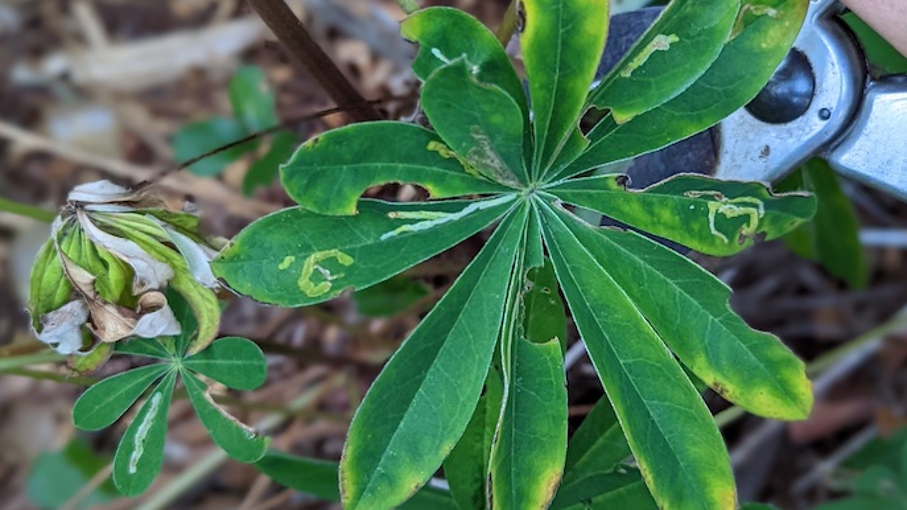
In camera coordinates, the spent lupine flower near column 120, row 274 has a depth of 27.2 centimetres.
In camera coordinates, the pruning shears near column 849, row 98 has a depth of 31.1 centimetres.
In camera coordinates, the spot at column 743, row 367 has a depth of 28.0 centimetres.
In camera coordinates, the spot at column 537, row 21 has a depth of 28.1 centimetres.
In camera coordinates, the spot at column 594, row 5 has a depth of 27.8 centimetres.
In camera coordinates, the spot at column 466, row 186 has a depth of 28.6 centimetres.
